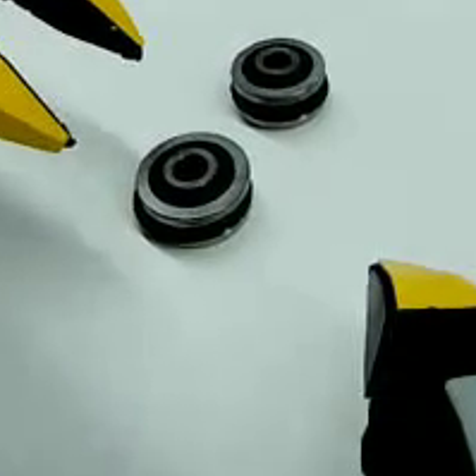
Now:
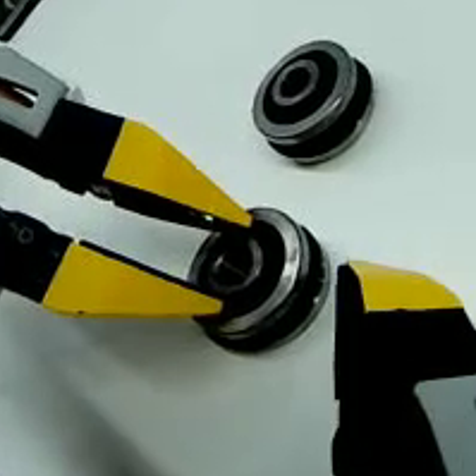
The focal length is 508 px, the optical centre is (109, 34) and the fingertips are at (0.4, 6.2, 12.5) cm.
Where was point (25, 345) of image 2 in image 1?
out of view
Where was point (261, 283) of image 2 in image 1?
[205, 191]
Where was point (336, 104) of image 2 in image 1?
[301, 92]
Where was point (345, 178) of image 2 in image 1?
[282, 147]
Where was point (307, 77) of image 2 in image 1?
[288, 62]
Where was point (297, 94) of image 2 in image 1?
[275, 69]
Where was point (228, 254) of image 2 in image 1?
[188, 156]
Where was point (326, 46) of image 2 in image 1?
[309, 49]
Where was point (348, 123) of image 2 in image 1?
[300, 110]
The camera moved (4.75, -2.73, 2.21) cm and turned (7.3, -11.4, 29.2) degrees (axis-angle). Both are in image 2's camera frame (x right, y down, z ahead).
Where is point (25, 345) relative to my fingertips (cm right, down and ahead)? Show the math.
Match in image 1: out of view, so can't triangulate
Depth ≈ 20.4 cm
Right of the camera ≈ -4.0 cm
Down from the camera ≈ 14.6 cm
From the fingertips = (right, down, depth) - fingertips = (-4.0, 14.6, 20.4) - (0.4, 6.2, 12.5) = (-4.4, 8.4, 7.9) cm
Would the fingertips close on that exact spot? no
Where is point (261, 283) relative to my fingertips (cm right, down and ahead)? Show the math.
Match in image 1: (205, 191)
Lens distortion: large, but it mostly cancels out here
Corrected for the turn = (205, 191) rotated by (-7.3, 11.4, -29.2) degrees = (410, 174)
Parallax in x = 410 - 261 = 149 px
Pixels from centre = 410 - 109 = 301 px
Depth = (focal length × move right - pixels from centre × move ahead) / parallax = (508 × 4.75 - 301 × 2.21) / 149 = (2413 - 665.21) / 149 = 1747.79 / 149 = 11.7 cm
Right of the camera ≈ 4.0 cm
Down from the camera ≈ 6.5 cm
From the fingertips = (right, down, depth) - fingertips = (4.0, 6.5, 11.7) - (0.4, 6.2, 12.5) = (3.6, 0.3, -0.8) cm
Would the fingertips close on that exact spot? maybe
